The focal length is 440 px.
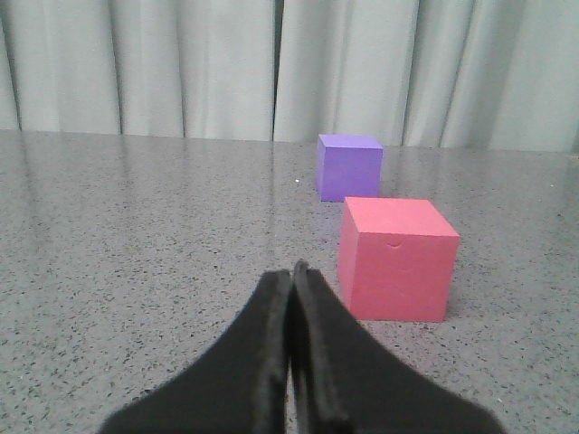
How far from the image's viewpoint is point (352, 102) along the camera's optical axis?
2.303ft

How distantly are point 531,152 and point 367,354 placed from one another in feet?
2.518

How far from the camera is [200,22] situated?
2.147 ft

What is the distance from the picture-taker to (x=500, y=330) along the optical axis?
274mm

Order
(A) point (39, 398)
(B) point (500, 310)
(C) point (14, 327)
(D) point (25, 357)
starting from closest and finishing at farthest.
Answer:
(A) point (39, 398), (D) point (25, 357), (C) point (14, 327), (B) point (500, 310)

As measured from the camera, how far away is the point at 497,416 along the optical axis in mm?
210

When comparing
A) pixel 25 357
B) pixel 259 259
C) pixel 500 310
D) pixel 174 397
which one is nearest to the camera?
pixel 174 397

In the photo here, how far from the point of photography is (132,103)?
697 millimetres

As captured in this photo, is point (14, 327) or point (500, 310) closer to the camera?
point (14, 327)

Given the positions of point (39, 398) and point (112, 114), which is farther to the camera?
point (112, 114)

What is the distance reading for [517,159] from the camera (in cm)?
68.4

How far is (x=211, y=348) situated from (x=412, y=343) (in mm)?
207

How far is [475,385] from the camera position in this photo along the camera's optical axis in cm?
23.0

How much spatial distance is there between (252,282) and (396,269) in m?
0.103

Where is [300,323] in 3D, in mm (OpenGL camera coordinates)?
(2, -28, -98)

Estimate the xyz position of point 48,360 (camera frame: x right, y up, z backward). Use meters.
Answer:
(-0.126, -0.085, -0.233)

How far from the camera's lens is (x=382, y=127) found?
0.715 metres

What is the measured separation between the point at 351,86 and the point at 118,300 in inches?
20.26

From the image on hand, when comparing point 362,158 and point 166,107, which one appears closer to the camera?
point 362,158

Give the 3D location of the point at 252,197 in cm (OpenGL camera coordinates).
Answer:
(-4.0, -0.1, -47.4)

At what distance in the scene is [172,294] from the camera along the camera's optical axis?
0.966ft

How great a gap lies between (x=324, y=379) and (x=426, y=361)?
0.198m

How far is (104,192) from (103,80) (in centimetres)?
28.0
